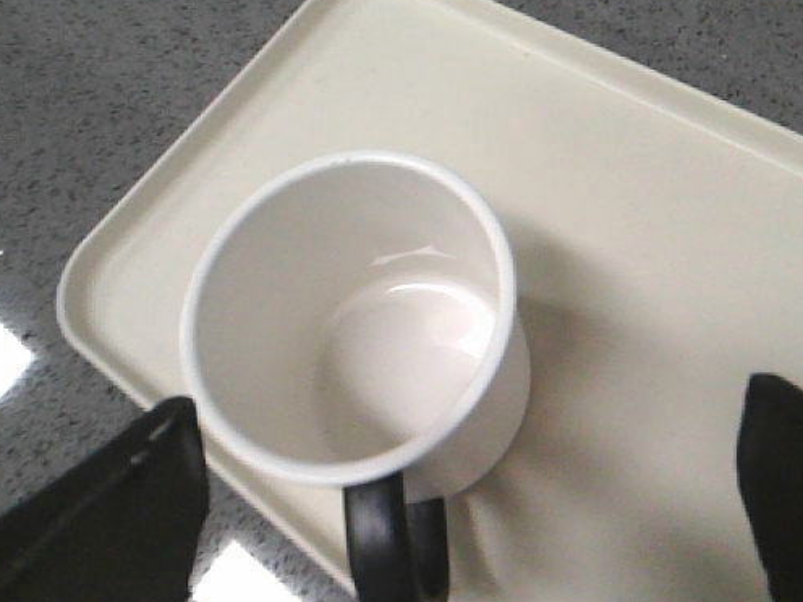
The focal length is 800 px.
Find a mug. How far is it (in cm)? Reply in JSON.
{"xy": [356, 361], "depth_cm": 30.5}
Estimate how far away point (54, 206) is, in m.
0.366
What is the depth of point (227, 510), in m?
0.291
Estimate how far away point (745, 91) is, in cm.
32.8
